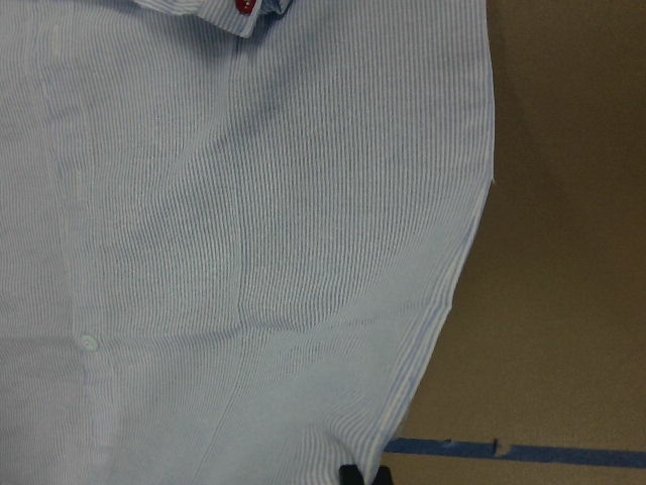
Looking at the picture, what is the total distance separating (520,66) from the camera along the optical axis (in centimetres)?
24.7

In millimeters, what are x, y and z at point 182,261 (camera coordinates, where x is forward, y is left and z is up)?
(294, 90, -13)

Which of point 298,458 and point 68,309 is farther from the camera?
point 68,309

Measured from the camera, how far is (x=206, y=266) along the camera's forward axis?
11.45 inches

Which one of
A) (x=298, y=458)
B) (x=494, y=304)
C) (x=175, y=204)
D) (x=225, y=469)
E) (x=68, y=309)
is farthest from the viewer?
(x=68, y=309)

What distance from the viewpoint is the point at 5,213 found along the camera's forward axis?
1.048ft

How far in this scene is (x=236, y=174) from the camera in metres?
0.28

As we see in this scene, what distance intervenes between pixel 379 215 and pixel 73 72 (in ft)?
0.71

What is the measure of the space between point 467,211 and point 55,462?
33.4 centimetres

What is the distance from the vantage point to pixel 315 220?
0.28 meters

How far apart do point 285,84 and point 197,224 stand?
9.9 cm

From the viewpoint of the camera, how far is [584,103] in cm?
24.3

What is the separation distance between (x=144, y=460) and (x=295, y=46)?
280 mm

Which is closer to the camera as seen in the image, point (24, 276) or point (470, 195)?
point (470, 195)

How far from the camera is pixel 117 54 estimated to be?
0.29 metres

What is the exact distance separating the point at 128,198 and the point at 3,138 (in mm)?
101

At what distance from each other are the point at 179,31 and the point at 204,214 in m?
0.11

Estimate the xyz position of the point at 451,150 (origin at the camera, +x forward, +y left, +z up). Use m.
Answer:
(0.256, -0.070, 0.050)

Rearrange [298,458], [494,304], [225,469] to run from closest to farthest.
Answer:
[298,458] → [225,469] → [494,304]

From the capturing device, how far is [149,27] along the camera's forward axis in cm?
28.2

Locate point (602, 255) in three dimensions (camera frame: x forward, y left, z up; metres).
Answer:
(0.250, -0.149, -0.008)

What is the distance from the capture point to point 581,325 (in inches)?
10.11

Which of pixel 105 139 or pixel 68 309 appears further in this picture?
pixel 68 309
